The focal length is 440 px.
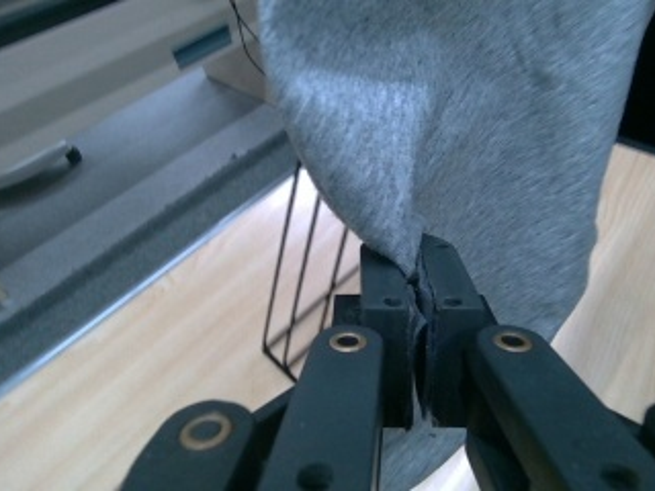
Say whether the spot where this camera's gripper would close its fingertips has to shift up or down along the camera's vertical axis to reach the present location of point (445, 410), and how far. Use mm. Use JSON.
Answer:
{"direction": "down", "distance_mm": 23}

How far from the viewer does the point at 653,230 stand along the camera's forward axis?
444 millimetres

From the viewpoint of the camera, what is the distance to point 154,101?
77.57 inches

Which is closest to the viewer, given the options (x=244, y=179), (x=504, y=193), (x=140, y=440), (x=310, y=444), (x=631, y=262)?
(x=310, y=444)

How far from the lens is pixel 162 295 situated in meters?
0.489

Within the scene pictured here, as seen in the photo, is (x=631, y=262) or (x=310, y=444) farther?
(x=631, y=262)

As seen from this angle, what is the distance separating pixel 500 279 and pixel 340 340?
103mm

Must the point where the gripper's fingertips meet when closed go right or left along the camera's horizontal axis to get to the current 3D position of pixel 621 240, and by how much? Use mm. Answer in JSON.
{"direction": "right", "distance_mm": 288}

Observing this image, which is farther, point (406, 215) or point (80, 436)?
point (80, 436)

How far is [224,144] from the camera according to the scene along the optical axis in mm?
1687

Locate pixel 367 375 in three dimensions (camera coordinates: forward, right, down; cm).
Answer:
(6.2, 0.6, 1.8)

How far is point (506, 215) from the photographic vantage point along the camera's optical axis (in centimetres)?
14.0

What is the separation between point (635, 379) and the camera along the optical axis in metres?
0.349

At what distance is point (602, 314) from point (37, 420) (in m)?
0.522

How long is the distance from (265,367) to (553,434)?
0.384m

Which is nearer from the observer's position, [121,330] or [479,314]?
[479,314]

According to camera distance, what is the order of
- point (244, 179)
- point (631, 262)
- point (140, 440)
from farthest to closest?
point (244, 179), point (631, 262), point (140, 440)

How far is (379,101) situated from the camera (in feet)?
0.291

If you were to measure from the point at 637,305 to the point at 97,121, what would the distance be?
1.374 metres

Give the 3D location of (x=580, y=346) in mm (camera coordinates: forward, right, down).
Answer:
(375, 223, 89)

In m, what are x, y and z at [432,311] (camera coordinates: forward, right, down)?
(0.079, 0.019, 0.012)

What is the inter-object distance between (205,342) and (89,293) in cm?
102.1

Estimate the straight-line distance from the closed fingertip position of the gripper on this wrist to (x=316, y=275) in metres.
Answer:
0.366

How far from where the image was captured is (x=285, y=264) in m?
0.491

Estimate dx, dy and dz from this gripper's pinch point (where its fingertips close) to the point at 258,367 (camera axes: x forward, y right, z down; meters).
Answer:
(0.303, -0.081, 0.106)

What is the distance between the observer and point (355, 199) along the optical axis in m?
0.093

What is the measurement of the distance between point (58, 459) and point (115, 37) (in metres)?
1.179
